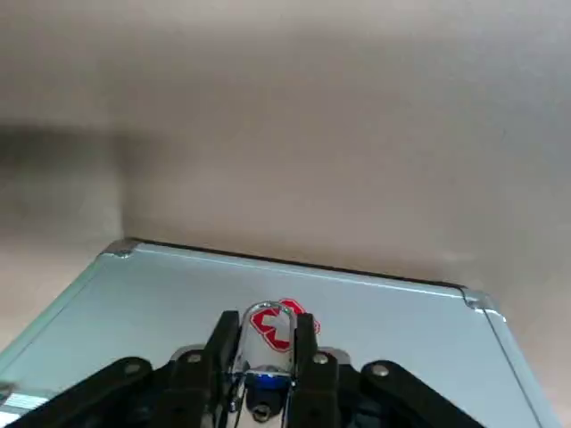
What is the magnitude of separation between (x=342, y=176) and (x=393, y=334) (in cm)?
8.8

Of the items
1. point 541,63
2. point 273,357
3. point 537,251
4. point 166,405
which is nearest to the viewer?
point 166,405

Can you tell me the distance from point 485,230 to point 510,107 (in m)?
0.069

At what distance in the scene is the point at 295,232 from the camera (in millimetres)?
216

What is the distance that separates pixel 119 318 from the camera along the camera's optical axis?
0.168 meters

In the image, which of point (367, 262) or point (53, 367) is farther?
point (367, 262)

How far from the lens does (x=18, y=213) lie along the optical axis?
0.241 metres

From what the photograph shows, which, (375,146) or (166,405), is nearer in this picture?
(166,405)

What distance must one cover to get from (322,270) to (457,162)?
0.099 metres

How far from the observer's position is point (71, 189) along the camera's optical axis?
225mm

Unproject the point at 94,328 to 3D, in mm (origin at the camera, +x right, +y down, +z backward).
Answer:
(-91, 52, -161)

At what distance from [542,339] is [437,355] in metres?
0.120

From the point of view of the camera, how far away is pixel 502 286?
0.214m

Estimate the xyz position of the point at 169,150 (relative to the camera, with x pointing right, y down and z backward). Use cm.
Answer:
(-6.9, -4.0, -20.2)

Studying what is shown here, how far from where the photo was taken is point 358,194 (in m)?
0.199

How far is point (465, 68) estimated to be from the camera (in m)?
0.161

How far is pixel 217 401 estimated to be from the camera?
114mm

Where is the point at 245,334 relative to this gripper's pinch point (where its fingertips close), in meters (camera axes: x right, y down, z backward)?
(-0.009, -0.001, 0.009)

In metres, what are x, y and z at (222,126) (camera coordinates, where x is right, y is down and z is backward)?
(-0.036, -0.051, -0.191)

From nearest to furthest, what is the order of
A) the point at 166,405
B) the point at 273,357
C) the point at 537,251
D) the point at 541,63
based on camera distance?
the point at 166,405 → the point at 273,357 → the point at 541,63 → the point at 537,251

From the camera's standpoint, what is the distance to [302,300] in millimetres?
189

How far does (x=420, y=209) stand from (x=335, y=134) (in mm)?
66

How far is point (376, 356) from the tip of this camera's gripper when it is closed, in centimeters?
5.1

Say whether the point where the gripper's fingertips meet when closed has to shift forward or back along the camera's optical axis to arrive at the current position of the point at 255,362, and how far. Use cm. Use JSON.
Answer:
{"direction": "back", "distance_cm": 2.3}

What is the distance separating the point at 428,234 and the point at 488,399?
9.0 cm

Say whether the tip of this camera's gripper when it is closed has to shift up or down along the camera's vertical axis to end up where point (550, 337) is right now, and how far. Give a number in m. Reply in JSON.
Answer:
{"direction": "down", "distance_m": 0.028}

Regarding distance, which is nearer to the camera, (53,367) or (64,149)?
(53,367)
